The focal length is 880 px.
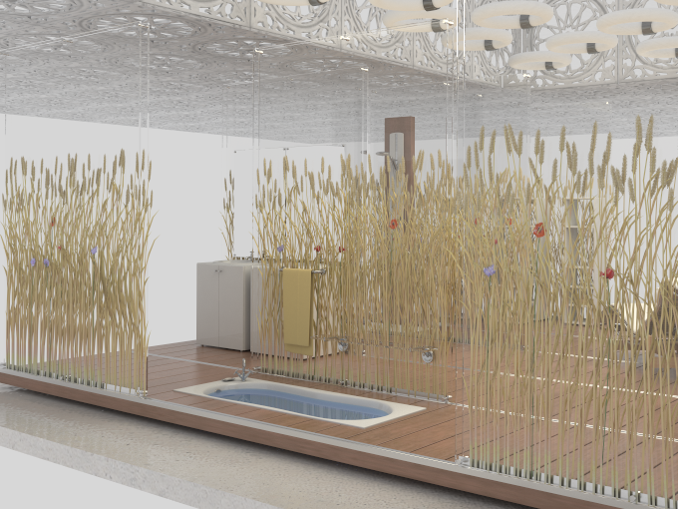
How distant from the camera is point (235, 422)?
5560mm

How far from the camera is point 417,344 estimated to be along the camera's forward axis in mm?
6184

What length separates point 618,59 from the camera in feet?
13.1

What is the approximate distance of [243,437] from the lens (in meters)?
5.52

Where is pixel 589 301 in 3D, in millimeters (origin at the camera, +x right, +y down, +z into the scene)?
(1146, 214, 4111)

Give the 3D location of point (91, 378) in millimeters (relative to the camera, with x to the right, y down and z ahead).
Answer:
(-1807, 904, 6432)

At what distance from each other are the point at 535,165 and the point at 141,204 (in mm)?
3006

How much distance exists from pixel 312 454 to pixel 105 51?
10.5 feet

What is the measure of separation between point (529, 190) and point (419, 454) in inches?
61.1

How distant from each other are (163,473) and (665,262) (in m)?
2.87

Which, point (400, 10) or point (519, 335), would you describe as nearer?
point (519, 335)

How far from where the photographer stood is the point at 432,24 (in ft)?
19.7

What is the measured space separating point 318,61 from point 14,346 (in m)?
3.32

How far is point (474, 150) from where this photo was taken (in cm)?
445

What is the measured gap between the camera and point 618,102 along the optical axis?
3.99m

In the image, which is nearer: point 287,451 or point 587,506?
point 587,506

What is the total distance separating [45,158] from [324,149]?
2160mm

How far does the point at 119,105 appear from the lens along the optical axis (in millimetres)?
6150

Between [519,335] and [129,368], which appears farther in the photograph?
[129,368]

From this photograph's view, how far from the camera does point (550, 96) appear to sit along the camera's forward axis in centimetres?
418

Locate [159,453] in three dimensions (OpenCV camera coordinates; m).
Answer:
(-1.09, 1.20, 5.35)

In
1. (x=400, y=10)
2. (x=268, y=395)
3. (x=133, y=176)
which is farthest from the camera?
(x=400, y=10)

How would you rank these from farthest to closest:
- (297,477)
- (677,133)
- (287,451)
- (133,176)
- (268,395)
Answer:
1. (268,395)
2. (133,176)
3. (287,451)
4. (297,477)
5. (677,133)
